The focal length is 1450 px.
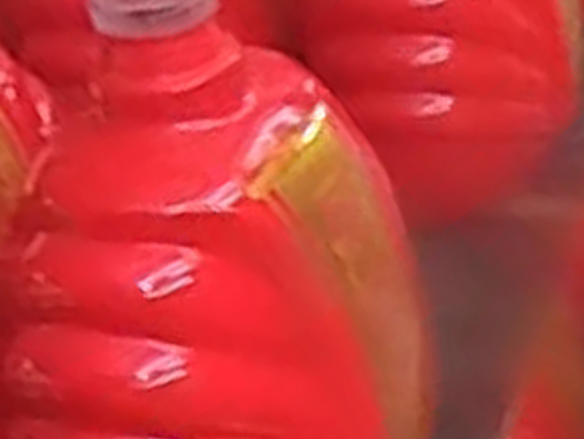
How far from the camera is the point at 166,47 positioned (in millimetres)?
328

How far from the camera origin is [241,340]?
33.4cm

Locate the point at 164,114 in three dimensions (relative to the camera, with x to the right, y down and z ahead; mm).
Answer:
(-27, -23, 329)

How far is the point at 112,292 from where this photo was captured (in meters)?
0.33

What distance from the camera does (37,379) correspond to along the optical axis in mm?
330

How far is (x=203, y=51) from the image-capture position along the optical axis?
1.083 ft

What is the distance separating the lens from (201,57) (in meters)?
0.33

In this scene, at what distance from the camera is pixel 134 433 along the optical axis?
32.9 centimetres

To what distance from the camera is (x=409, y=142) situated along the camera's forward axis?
480 mm

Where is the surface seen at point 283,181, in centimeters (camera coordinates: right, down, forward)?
(-0.2, -0.9, 33.1)

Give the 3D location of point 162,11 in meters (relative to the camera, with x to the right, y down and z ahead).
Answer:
(-0.028, -0.045, 0.324)

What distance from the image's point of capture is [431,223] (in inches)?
20.18
